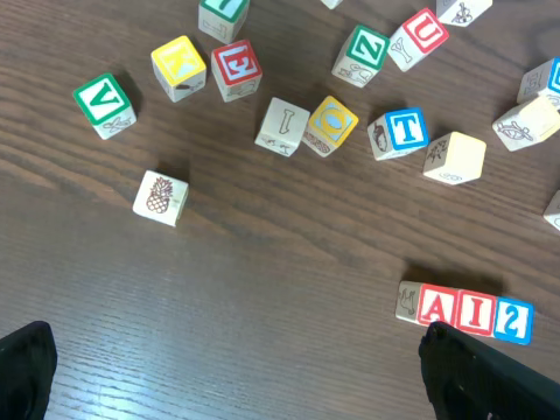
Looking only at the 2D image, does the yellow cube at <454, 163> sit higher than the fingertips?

Yes.

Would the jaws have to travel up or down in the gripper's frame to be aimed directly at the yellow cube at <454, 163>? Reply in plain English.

For pointing at the yellow cube at <454, 163>, the required vertical shift in the gripper's frame is down.

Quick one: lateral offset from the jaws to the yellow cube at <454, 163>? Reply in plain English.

For the yellow cube at <454, 163>: 16.6 centimetres right.

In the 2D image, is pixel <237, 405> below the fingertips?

Yes.

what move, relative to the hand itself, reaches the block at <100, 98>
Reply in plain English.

Roughly 9.2 centimetres left, 2.7 centimetres up and 19.7 centimetres forward.

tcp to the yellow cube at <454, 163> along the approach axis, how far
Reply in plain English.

Around 20.1 centimetres forward.

